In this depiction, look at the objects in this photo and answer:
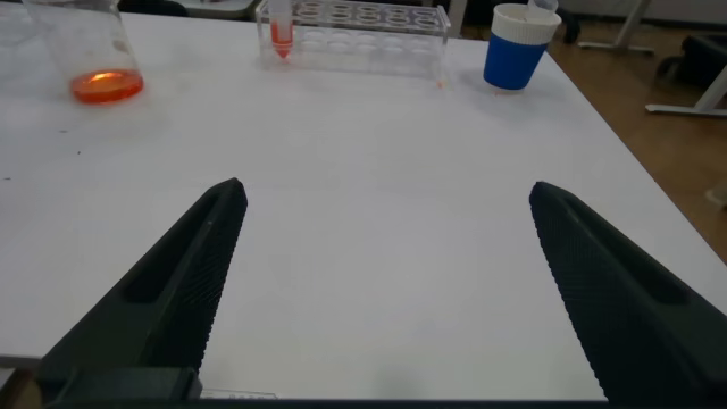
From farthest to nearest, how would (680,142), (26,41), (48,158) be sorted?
1. (680,142)
2. (26,41)
3. (48,158)

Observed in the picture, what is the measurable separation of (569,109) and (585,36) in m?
3.100

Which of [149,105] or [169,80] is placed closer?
[149,105]

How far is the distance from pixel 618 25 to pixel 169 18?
3.840m

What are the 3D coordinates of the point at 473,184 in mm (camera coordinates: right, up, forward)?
(107, 23, 349)

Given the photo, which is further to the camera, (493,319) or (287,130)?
(287,130)

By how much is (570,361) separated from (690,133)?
233.7 centimetres

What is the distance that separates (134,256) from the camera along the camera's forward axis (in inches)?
10.48

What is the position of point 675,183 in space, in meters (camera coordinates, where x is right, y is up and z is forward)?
(1.361, 0.108, 1.575)

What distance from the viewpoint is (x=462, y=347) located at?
234 millimetres

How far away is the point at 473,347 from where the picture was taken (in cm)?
23.5

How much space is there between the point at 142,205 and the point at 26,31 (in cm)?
45.3

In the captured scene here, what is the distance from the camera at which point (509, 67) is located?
1.502ft

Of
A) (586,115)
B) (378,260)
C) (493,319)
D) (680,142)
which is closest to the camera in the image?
(493,319)

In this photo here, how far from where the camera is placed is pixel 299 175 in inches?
13.45

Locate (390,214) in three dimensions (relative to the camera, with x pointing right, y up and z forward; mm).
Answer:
(25, -5, 313)

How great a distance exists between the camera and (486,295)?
262mm

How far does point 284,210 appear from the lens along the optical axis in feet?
1.014

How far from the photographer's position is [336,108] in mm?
432

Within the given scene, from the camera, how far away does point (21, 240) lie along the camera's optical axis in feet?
0.884

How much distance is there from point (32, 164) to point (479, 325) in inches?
15.85

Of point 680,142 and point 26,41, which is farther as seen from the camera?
point 680,142

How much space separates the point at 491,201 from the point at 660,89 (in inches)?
106.07
